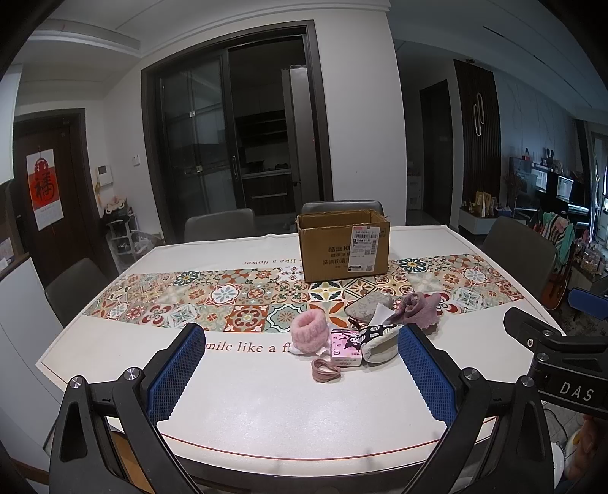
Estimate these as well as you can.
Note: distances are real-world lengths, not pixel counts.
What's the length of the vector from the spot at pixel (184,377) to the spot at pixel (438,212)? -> 12.1 feet
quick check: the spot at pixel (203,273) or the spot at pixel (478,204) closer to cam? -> the spot at pixel (203,273)
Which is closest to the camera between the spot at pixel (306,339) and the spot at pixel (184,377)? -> the spot at pixel (184,377)
